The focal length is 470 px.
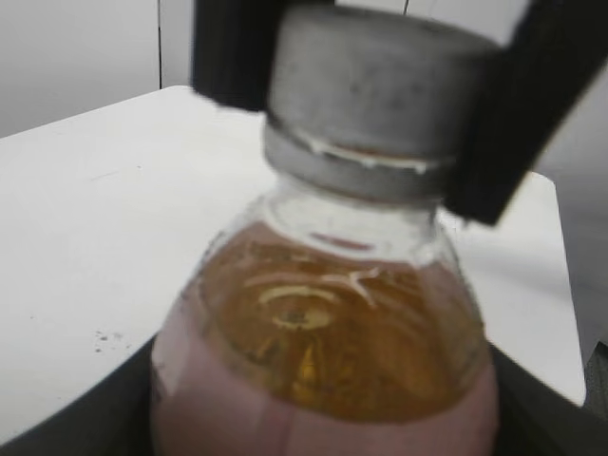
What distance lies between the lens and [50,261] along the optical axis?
0.346m

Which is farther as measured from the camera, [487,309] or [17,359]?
[487,309]

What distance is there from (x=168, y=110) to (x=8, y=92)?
191 millimetres

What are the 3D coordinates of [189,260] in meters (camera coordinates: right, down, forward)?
(-0.090, 0.038, 0.366)

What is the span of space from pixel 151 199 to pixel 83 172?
0.087m

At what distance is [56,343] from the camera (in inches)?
11.08

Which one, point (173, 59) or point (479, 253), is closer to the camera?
point (479, 253)

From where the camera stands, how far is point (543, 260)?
16.68 inches

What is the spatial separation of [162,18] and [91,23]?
12.7cm

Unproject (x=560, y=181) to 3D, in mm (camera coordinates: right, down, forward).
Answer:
(333, -40, 614)

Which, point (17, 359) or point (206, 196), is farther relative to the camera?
point (206, 196)

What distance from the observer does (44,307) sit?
1.004 ft

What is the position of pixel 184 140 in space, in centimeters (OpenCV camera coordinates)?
(-14.6, -8.8, 57.3)

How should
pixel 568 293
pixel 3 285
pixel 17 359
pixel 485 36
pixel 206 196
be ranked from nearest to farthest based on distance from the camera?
pixel 17 359, pixel 3 285, pixel 568 293, pixel 206 196, pixel 485 36

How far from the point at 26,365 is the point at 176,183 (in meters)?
0.239

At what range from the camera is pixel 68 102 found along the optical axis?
26.08 inches

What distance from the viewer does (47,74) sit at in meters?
0.619

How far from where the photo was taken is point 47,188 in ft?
1.426

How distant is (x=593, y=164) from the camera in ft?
1.939

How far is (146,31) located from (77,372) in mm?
611

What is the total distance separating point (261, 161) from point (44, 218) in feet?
0.767

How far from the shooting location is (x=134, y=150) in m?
0.530

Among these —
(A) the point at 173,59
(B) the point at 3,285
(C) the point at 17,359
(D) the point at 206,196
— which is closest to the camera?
(C) the point at 17,359
